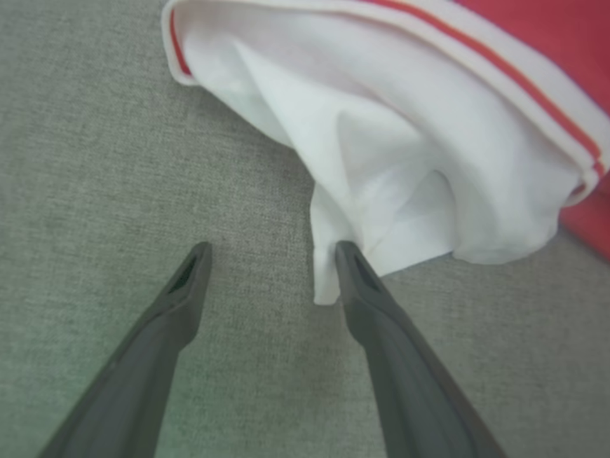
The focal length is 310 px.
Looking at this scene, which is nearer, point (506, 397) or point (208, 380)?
point (208, 380)

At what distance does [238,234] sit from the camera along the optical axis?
0.347ft

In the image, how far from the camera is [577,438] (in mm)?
128

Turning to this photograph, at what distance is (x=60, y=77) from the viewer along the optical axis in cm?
10.0

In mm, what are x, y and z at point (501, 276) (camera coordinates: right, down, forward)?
(81, 20, 132)

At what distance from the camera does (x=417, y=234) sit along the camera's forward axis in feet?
0.400

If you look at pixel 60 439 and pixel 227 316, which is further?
pixel 227 316

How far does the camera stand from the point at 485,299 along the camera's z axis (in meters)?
0.128

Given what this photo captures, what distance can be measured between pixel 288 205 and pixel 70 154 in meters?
0.077

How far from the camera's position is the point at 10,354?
79 millimetres

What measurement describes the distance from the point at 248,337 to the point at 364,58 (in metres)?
0.092

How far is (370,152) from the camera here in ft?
0.323

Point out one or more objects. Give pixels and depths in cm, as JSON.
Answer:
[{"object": "garment", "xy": [403, 145], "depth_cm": 9.7}]

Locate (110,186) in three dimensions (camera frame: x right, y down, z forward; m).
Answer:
(-0.066, -0.015, 0.096)

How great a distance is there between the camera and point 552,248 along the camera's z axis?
14.5cm

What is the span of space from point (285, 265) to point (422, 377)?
0.187 feet

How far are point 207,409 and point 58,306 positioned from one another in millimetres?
58

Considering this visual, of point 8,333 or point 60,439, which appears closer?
point 60,439
